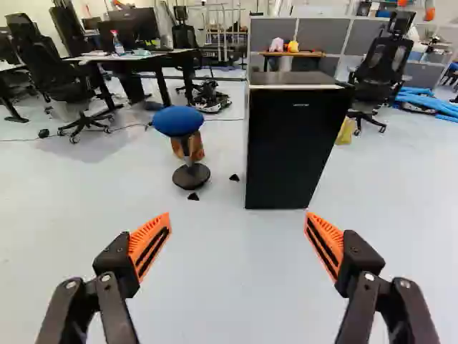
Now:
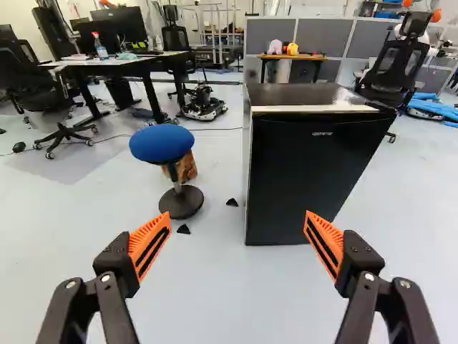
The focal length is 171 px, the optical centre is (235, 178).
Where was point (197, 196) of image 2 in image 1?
[205, 170]
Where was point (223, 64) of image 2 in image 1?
[228, 62]
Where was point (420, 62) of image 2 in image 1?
[406, 57]
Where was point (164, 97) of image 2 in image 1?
[173, 92]
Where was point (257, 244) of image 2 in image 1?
[256, 208]
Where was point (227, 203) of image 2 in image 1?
[230, 178]
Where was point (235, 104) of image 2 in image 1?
[238, 100]
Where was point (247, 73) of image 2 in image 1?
[251, 69]
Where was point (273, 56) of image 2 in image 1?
[274, 53]
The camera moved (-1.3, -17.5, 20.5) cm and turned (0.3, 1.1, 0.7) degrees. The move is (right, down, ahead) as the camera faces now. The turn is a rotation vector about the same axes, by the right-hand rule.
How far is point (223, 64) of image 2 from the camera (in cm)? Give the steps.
Match in image 1: (228, 62)
Lens distortion: small
With the camera's turn undone = (228, 62) rotated by (-0.3, -1.1, -0.7) degrees = (223, 63)
Parallax in y = 63 - 64 = -1 px, too small to triangulate
Depth by eye ≈ 484.0 cm
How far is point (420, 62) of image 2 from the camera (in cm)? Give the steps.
Match in image 1: (406, 57)
Lens distortion: too large to triangulate
Depth by eye ≈ 144.9 cm
